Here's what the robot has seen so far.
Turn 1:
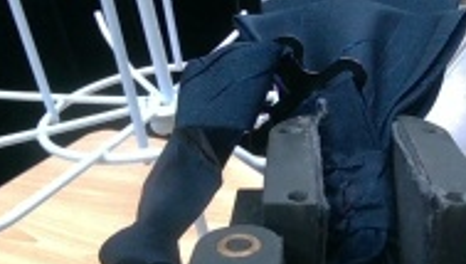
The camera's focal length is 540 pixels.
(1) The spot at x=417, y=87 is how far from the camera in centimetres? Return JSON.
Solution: {"answer_cm": 9.7}
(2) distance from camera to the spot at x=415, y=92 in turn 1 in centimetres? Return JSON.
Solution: {"answer_cm": 9.7}
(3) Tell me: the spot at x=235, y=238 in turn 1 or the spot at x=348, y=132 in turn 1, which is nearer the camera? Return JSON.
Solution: {"answer": "spot at x=235, y=238 in turn 1"}
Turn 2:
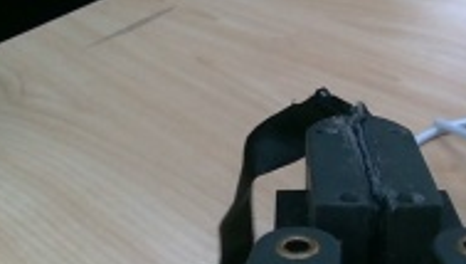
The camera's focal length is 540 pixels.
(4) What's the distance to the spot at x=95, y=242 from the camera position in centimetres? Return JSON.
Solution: {"answer_cm": 28.4}
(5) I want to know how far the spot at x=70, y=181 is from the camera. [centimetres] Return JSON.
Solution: {"answer_cm": 32.6}
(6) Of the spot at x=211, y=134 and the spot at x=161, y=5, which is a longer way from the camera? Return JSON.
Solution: {"answer": "spot at x=161, y=5"}
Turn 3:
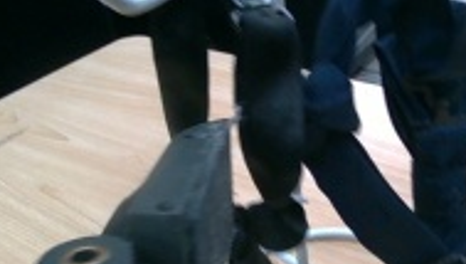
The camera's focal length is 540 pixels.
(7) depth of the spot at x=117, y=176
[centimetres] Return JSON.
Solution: {"answer_cm": 42.4}
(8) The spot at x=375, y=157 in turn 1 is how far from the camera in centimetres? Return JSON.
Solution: {"answer_cm": 9.5}
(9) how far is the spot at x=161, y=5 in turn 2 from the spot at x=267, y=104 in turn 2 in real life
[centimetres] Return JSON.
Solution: {"answer_cm": 19.4}
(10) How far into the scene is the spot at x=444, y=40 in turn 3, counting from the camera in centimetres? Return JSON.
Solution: {"answer_cm": 13.7}
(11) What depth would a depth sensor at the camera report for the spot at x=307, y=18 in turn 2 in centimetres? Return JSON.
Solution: {"answer_cm": 44.8}
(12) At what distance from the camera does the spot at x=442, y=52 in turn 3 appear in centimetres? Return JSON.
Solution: {"answer_cm": 13.8}
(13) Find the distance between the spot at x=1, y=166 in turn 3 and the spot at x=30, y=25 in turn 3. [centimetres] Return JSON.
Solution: {"answer_cm": 85.7}
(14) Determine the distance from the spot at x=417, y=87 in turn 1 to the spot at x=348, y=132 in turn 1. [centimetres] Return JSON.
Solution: {"answer_cm": 1.6}
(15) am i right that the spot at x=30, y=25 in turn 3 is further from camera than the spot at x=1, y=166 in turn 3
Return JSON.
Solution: {"answer": true}
